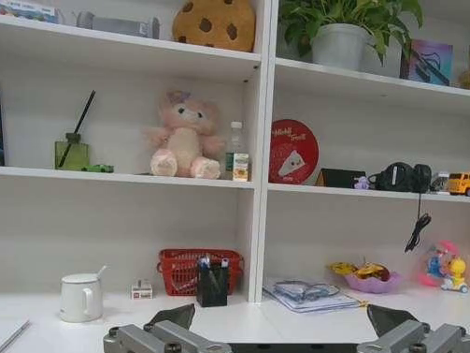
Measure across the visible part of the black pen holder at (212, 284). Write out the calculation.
True size ~ 8.2 cm
Endpoints: (197, 283), (227, 285)
Apparent size = sqrt((227 - 197)**2 + (285 - 283)**2) = 30 px
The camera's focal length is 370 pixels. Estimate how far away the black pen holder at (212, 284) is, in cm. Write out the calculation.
Depth = focal length * true size / apparent size = 370 * 8.2 / 30 = 101.1 cm
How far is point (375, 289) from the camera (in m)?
1.228
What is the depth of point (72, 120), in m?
1.103
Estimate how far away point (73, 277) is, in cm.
85.2
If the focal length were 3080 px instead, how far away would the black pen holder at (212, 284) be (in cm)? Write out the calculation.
Depth = focal length * true size / apparent size = 3080 * 8.2 / 30 = 841.9 cm
